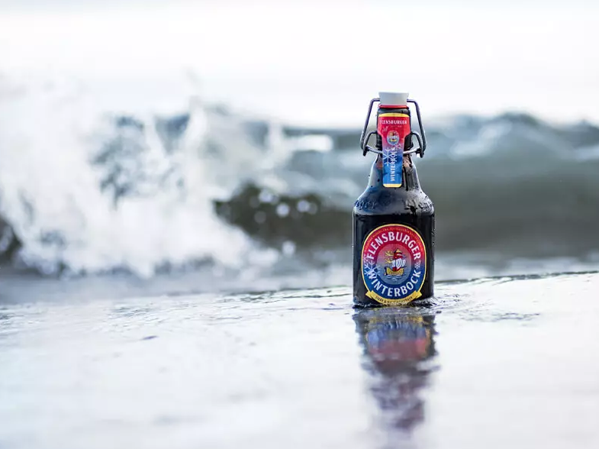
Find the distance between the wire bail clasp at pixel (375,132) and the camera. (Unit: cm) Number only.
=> 137.4
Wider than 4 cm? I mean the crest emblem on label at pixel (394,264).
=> yep
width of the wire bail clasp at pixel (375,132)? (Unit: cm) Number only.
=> 5.5
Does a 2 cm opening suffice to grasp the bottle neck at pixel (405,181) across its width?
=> nope
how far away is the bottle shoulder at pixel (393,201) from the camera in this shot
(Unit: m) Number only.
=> 1.341
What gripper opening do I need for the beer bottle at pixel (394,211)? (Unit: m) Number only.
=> 0.068
